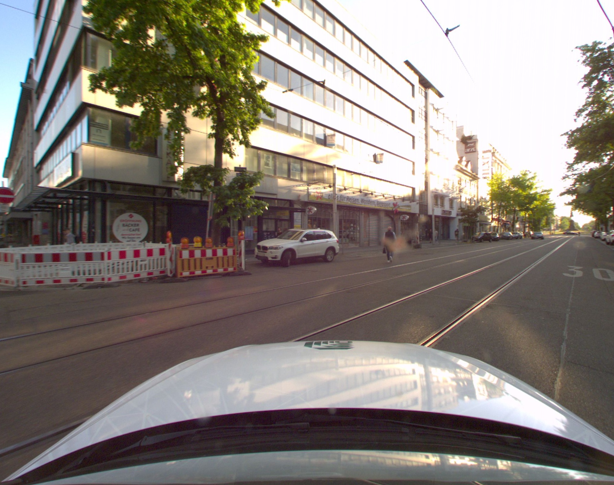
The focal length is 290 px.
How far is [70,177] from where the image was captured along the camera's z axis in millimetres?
13285

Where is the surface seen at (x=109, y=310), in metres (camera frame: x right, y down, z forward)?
(-4.08, 1.39, 6.49)

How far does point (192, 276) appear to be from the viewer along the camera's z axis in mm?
10190

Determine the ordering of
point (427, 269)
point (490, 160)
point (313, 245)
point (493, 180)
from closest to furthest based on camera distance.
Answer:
point (427, 269), point (313, 245), point (493, 180), point (490, 160)

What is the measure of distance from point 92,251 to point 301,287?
8124mm

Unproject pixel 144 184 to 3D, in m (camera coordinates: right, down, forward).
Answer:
(-7.41, -2.65, 13.95)

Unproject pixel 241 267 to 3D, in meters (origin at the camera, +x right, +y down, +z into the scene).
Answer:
(-2.50, 0.95, 11.76)

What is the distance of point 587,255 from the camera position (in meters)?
18.3

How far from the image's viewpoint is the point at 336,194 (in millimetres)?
19476

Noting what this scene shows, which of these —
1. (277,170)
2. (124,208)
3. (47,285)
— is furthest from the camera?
(124,208)

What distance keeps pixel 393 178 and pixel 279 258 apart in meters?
21.2

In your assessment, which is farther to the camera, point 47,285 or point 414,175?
point 414,175

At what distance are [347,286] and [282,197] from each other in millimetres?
12284

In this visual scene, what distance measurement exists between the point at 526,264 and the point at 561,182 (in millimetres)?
43518

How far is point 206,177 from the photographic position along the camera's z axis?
489 inches

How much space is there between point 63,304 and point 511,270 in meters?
14.8

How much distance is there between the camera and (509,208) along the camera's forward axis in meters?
50.9

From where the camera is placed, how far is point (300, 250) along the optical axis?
1421 centimetres

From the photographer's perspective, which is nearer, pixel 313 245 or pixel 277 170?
pixel 313 245

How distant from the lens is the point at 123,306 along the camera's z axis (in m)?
6.79

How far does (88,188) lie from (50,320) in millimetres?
9455

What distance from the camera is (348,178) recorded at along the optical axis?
2779 cm

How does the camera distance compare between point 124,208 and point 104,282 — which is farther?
point 124,208
